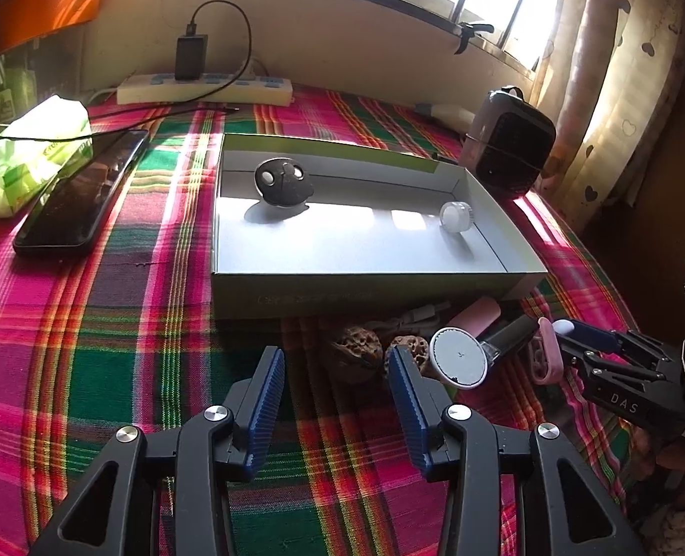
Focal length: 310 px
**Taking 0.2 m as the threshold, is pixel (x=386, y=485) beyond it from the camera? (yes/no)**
No.

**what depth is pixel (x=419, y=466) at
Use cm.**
~6.9 cm.

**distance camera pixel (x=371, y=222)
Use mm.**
~236 mm.

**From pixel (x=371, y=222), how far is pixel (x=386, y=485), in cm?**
~18.3 cm.

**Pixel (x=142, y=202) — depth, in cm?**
~18.7 cm.

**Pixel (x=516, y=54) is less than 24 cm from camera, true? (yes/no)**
No.

